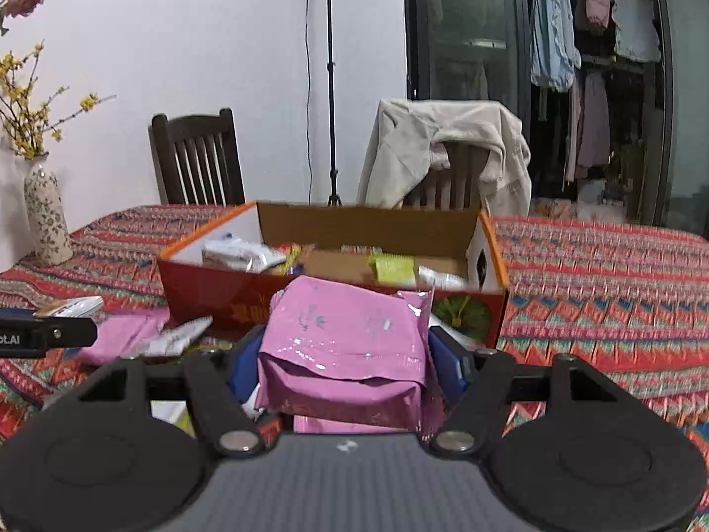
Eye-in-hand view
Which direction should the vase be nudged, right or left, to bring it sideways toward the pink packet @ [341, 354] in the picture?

Right.

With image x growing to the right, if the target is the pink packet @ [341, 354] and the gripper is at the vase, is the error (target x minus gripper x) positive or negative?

Positive.

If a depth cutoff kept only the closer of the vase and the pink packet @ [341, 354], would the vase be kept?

No.

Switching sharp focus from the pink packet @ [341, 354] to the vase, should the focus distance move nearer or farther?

Farther.

